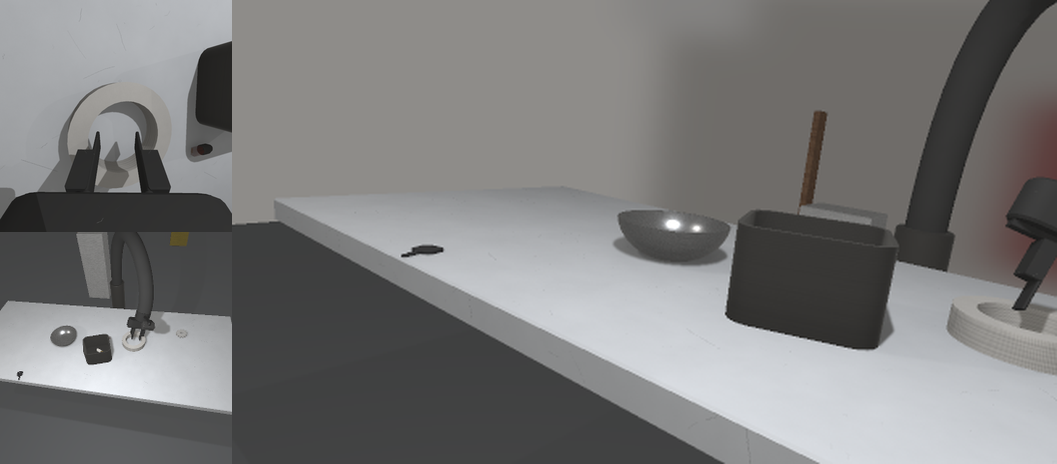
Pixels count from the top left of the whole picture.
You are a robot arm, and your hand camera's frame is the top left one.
The straight-line distance between the gripper tips and the roll of tape located at (108, 97) is 4.4 centimeters.
The lateral and vertical move bringing the gripper in line with the plug located at (201, 150) is 12.0 centimeters to the right and 4.9 centimeters down.
Only counting the approach direction, the plug located at (201, 150) is forward of the fingertip plane by 4.0 centimeters.
